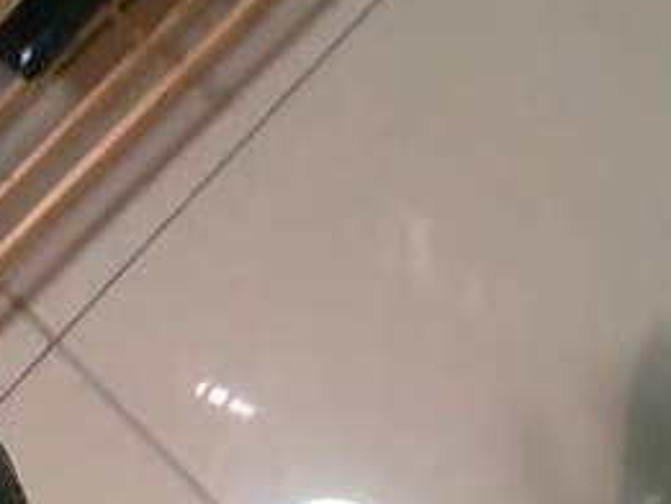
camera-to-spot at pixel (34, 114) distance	75.3 centimetres
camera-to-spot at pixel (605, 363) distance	69.9 centimetres
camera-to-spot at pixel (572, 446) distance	69.0 centimetres
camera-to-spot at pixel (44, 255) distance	76.6 centimetres
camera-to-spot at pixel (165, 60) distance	76.2 centimetres
